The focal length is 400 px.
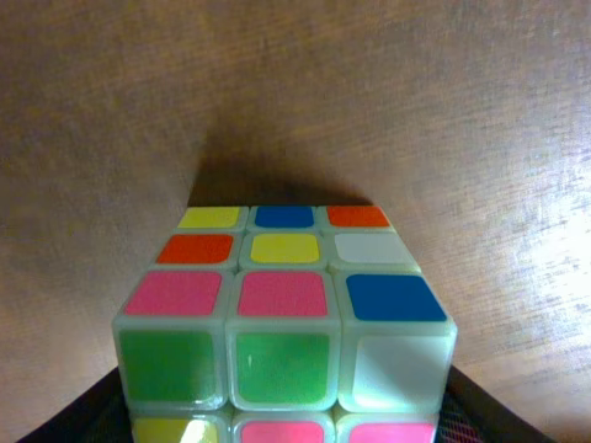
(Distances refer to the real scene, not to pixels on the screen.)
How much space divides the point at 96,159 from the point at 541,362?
0.162 m

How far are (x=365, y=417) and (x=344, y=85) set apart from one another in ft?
0.260

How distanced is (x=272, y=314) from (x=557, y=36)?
100 mm

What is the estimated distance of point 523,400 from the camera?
0.488ft

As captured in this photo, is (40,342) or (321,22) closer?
(321,22)

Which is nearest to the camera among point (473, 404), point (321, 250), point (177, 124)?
point (473, 404)

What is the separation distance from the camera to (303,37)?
0.102 metres

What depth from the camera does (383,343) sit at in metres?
0.067

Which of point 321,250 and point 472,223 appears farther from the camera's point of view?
point 472,223

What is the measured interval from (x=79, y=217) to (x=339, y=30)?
0.092 m

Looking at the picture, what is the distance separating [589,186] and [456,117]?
0.046 metres

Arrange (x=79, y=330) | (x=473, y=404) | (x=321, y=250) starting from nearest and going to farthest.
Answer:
(x=473, y=404) → (x=321, y=250) → (x=79, y=330)

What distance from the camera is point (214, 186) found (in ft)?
0.383

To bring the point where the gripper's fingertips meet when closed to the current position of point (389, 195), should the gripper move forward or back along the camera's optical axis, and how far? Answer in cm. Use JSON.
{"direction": "forward", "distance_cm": 2.3}

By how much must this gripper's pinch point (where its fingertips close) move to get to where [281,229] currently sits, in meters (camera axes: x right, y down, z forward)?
(-0.001, -0.032, 0.005)

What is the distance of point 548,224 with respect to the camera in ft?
0.400

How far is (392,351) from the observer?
67mm

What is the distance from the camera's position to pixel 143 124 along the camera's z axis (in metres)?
0.110

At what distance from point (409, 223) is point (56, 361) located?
13.2 cm

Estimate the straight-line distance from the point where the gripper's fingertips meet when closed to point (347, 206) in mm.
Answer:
47

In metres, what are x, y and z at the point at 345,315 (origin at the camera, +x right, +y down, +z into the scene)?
(0.008, 0.016, 0.068)

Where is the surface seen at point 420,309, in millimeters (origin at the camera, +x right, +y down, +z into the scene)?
(22, 16, 71)

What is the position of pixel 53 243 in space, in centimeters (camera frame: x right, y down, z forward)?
(-7.6, 0.7, 12.3)

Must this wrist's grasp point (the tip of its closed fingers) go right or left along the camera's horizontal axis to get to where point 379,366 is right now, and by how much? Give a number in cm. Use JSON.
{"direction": "right", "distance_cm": 1.7}

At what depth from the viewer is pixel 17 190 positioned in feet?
0.382

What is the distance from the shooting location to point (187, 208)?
0.111 m

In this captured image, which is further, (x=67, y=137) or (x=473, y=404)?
(x=67, y=137)
